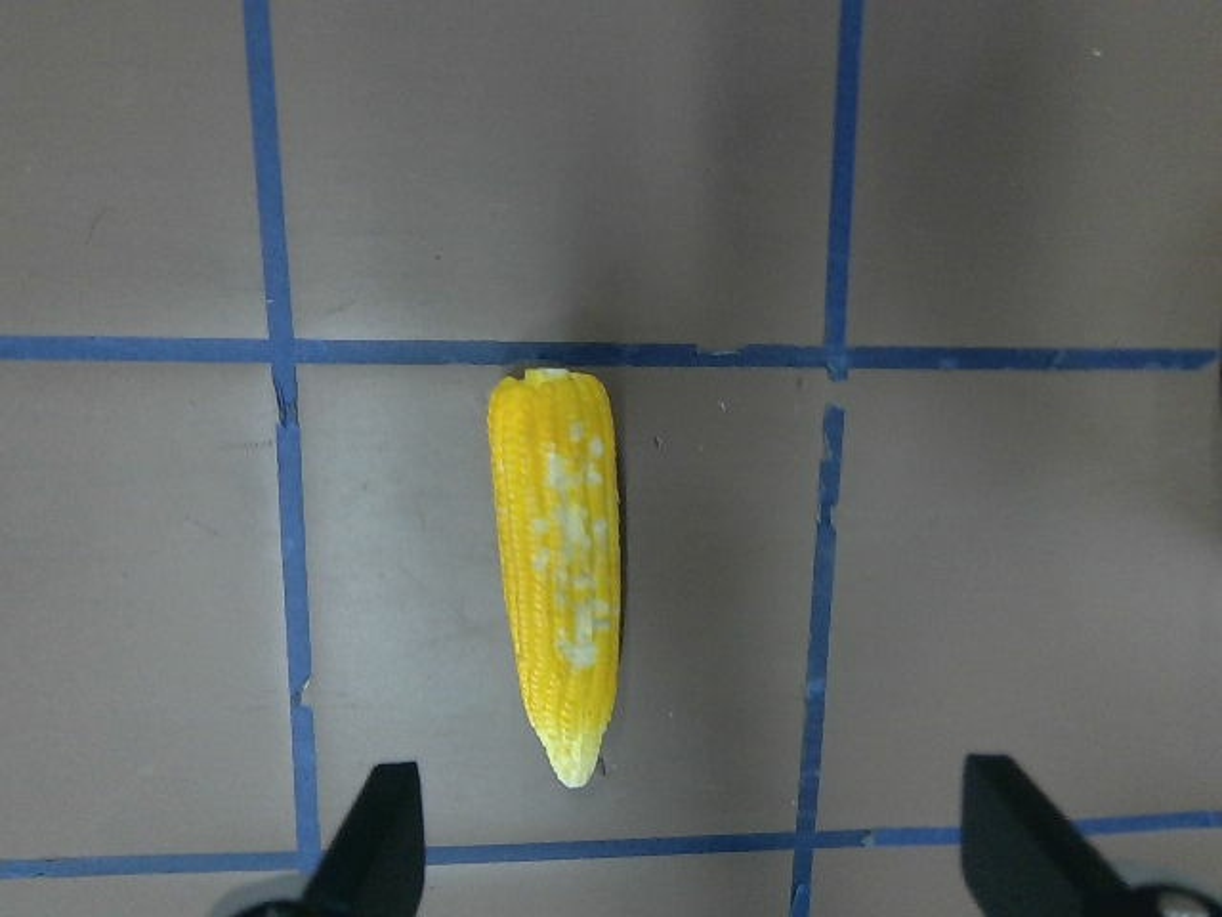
Looking at the picture, what's the actual width of the corn?
5cm
Roughly how long would you say the corn is?
18cm
